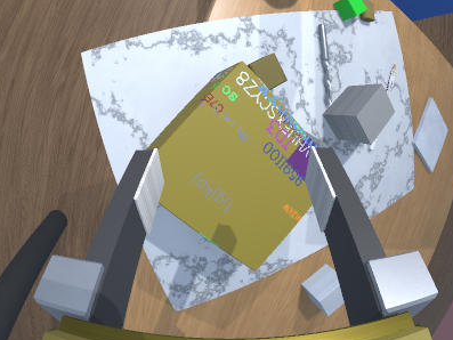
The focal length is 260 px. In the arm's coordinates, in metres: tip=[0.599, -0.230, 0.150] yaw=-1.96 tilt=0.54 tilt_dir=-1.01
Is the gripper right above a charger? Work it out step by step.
Charger: pixel (369, 14)
Going straight down, the gripper lands at: (202, 146)
Error right in the image: about 0.243 m
Error up in the image: about 0.161 m
Image right, in the arm's axes = (cos(yaw), sin(yaw)) = (cos(-1.96), sin(-1.96)) = (-0.379, -0.925)
Image up, in the arm's axes = (-sin(yaw), cos(yaw)) = (0.925, -0.379)
Move = error right * image right + error up * image up = 0.243 * (-0.379, -0.925) + 0.161 * (0.925, -0.379) = (0.057, -0.286) m
New position = tip + move = (0.599, -0.230) + (0.057, -0.286) = (0.656, -0.516) m
Distance to move = sqrt(0.057^2 + (-0.286)^2) = 0.292 m
Lined up (within 0.02 m)? 0.292 >= 0.02, so no
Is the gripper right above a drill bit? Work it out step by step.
Drill bit: pixel (325, 62)
Going straight down, the gripper lands at: (202, 146)
Error right in the image: about 0.165 m
Error up in the image: about 0.084 m
Image right, in the arm's axes = (cos(yaw), sin(yaw)) = (cos(-1.96), sin(-1.96)) = (-0.379, -0.925)
Image up, in the arm's axes = (-sin(yaw), cos(yaw)) = (0.925, -0.379)
Move = error right * image right + error up * image up = 0.165 * (-0.379, -0.925) + 0.084 * (0.925, -0.379) = (0.015, -0.184) m
New position = tip + move = (0.599, -0.230) + (0.015, -0.184) = (0.614, -0.414) m
Distance to move = sqrt(0.015^2 + (-0.184)^2) = 0.185 m
Lined up (within 0.02 m)? 0.185 >= 0.02, so no
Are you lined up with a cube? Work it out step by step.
Cube: pixel (268, 71)
Going straight down, the gripper lands at: (202, 146)
Error right in the image: about 0.075 m
Error up in the image: about 0.063 m
Image right, in the arm's axes = (cos(yaw), sin(yaw)) = (cos(-1.96), sin(-1.96)) = (-0.379, -0.925)
Image up, in the arm's axes = (-sin(yaw), cos(yaw)) = (0.925, -0.379)
Move = error right * image right + error up * image up = 0.075 * (-0.379, -0.925) + 0.063 * (0.925, -0.379) = (0.030, -0.093) m
New position = tip + move = (0.599, -0.230) + (0.030, -0.093) = (0.629, -0.323) m
Distance to move = sqrt(0.030^2 + (-0.093)^2) = 0.098 m
Lined up (within 0.02 m)? 0.098 >= 0.02, so no
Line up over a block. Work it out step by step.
Block: pixel (360, 113)
Going straight down, the gripper lands at: (202, 146)
Error right in the image: about 0.169 m
Error up in the image: about 0.024 m
Image right, in the arm's axes = (cos(yaw), sin(yaw)) = (cos(-1.96), sin(-1.96)) = (-0.379, -0.925)
Image up, in the arm's axes = (-sin(yaw), cos(yaw)) = (0.925, -0.379)
Move = error right * image right + error up * image up = 0.169 * (-0.379, -0.925) + 0.024 * (0.925, -0.379) = (-0.042, -0.165) m
New position = tip + move = (0.599, -0.230) + (-0.042, -0.165) = (0.557, -0.395) m
Distance to move = sqrt((-0.042)^2 + (-0.165)^2) = 0.170 m
Lined up to begin with (within 0.02 m)? 0.170 >= 0.02, so no
